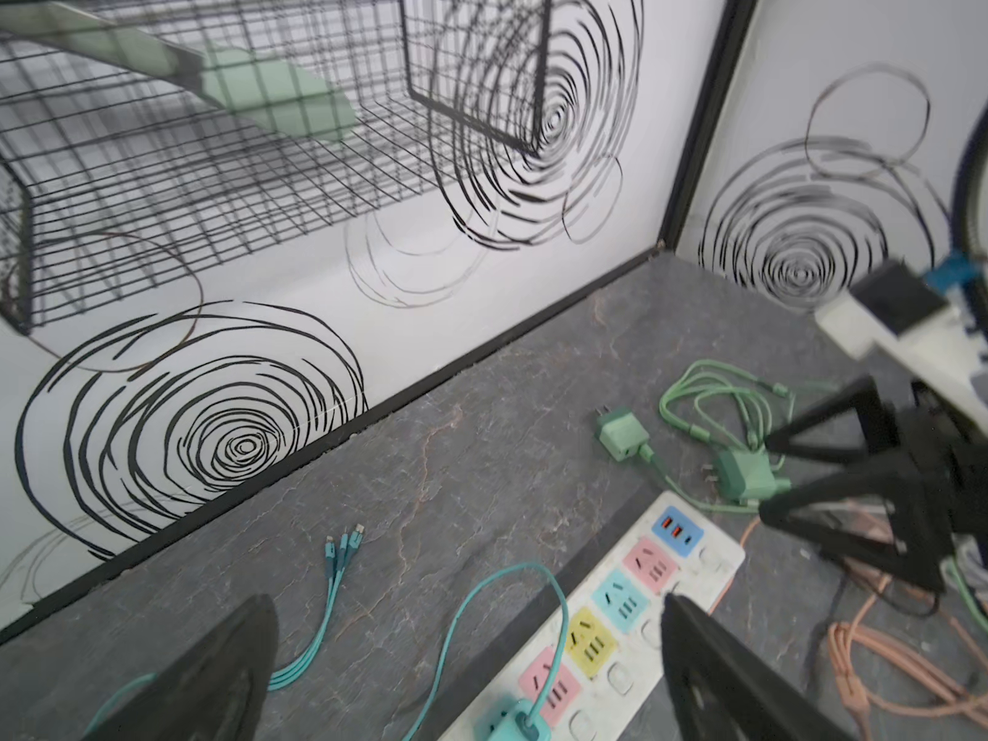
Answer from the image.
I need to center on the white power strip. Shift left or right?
Right
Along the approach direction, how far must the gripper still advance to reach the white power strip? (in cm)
19.3cm
